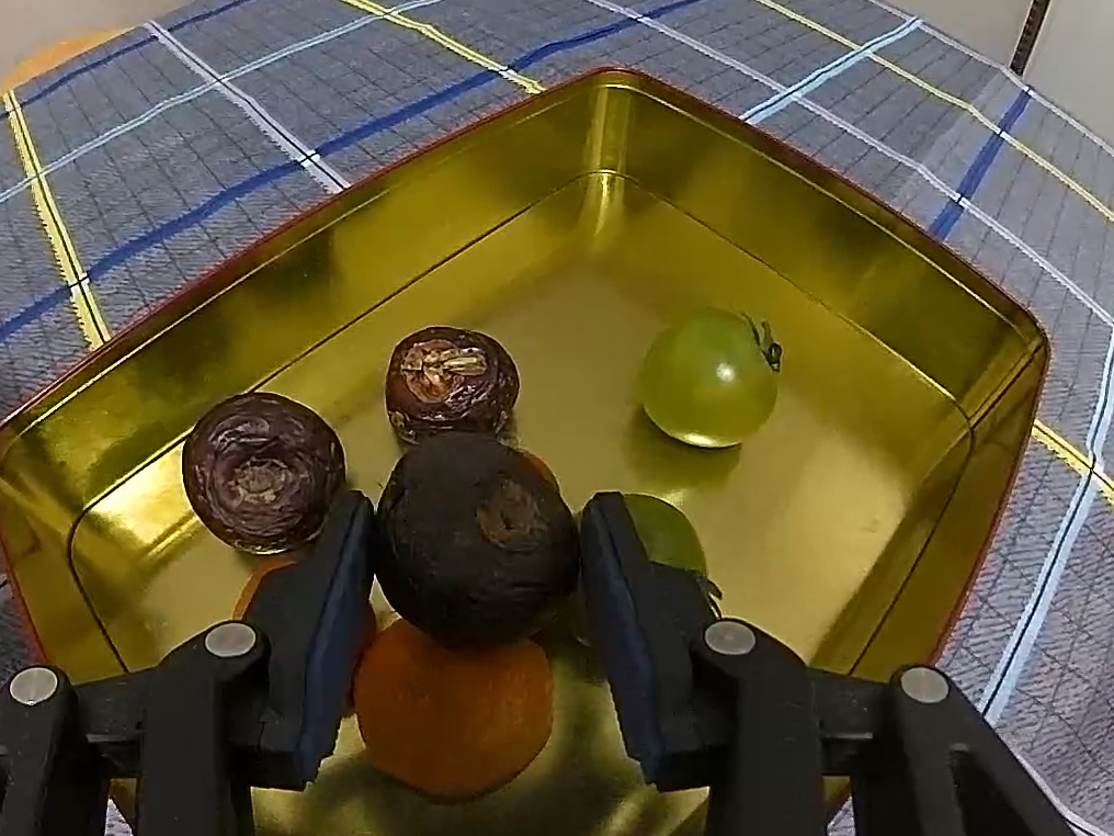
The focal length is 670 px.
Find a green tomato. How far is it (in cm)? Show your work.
Location: (708, 380)
Endpoints: (694, 447), (724, 312)
Apparent size = √((724 - 694)² + (447 - 312)²) = 138 px
True size ≈ 3.6 cm
Distance from the camera = focal length × true size / apparent size = 670 × 3.6 / 138 = 17.5 cm
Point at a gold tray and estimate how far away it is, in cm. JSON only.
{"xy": [864, 207], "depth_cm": 17.6}
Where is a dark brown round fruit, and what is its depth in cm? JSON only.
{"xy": [476, 535], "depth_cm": 9.9}
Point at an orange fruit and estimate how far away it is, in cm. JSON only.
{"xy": [453, 708], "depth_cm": 11.0}
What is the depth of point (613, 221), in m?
0.238
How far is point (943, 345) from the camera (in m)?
0.175
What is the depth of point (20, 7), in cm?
109.4
